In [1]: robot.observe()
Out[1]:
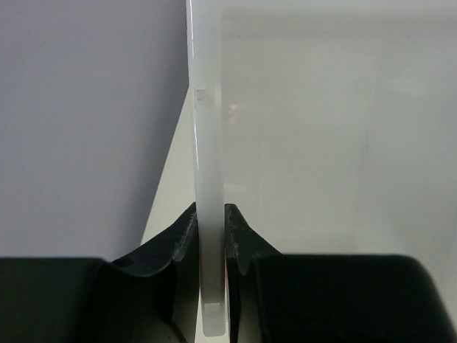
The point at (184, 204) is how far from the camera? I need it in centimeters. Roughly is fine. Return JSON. {"value_cm": 40}
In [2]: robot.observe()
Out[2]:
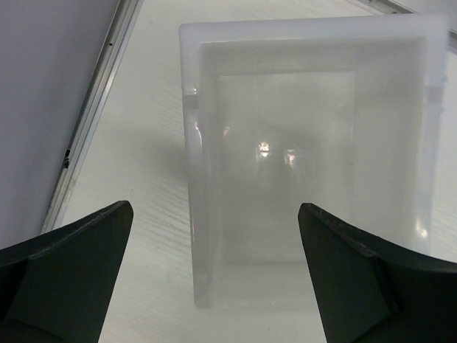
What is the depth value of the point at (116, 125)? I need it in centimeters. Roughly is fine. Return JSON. {"value_cm": 22}
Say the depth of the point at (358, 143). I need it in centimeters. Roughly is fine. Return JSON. {"value_cm": 21}
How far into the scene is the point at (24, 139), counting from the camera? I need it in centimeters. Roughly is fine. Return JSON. {"value_cm": 22}
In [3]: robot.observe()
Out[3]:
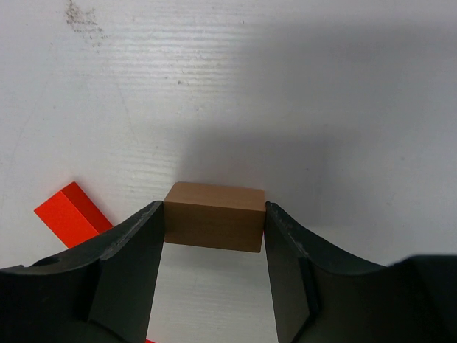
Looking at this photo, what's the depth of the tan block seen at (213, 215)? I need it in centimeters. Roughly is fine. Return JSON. {"value_cm": 14}
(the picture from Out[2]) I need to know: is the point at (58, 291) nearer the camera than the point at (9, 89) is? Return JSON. {"value": true}
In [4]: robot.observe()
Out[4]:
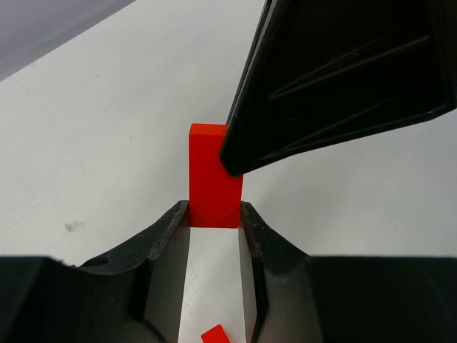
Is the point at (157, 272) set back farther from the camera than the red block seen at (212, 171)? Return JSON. {"value": false}
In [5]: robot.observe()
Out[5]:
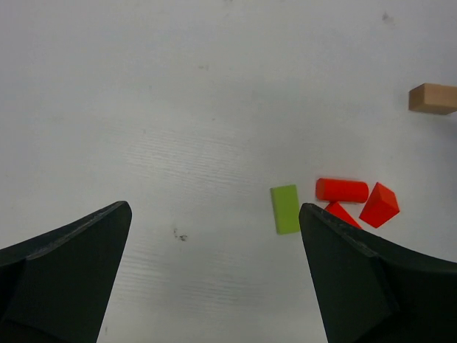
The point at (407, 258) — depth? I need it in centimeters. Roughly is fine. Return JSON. {"value_cm": 8}
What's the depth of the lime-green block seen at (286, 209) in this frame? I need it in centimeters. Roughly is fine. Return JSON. {"value_cm": 30}
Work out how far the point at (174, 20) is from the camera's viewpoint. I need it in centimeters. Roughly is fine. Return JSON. {"value_cm": 32}
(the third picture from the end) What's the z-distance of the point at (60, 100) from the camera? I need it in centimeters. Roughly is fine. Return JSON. {"value_cm": 15}
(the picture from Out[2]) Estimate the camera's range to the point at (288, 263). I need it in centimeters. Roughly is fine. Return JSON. {"value_cm": 23}
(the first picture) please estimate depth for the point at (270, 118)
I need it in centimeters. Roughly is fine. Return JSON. {"value_cm": 19}
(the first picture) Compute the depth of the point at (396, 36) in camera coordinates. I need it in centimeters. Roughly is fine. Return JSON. {"value_cm": 18}
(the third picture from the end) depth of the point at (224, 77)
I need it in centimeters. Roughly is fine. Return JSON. {"value_cm": 14}
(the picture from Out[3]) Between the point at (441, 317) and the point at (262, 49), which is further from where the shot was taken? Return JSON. {"value": "point at (262, 49)"}
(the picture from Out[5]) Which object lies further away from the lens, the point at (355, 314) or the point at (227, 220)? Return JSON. {"value": "point at (227, 220)"}
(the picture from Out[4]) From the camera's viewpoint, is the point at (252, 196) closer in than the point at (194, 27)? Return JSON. {"value": true}
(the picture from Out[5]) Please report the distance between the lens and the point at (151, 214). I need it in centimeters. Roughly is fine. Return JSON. {"value_cm": 30}
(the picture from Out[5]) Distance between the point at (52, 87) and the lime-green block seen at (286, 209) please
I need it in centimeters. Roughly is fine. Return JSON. {"value_cm": 28}
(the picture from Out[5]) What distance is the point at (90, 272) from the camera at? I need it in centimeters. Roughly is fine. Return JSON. {"value_cm": 11}
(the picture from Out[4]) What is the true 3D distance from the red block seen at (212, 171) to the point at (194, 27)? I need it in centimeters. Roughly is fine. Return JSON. {"value_cm": 47}
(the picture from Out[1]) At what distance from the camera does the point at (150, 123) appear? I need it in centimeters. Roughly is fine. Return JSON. {"value_cm": 41}
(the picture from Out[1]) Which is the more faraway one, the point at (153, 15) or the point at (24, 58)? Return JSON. {"value": "point at (153, 15)"}
